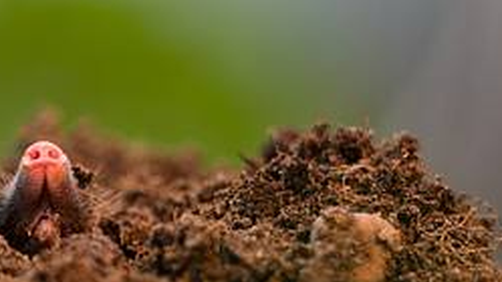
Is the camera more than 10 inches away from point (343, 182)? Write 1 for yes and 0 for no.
1
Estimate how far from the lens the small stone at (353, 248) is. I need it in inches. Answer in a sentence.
I'd estimate 19.2 inches.
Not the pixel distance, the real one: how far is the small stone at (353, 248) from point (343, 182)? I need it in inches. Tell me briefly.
Roughly 2.3 inches in a straight line.
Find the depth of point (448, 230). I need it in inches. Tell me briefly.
Somewhere near 20.5 inches.
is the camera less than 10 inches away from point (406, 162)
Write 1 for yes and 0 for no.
0
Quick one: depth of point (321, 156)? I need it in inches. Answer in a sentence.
It's roughly 22.3 inches from the lens.
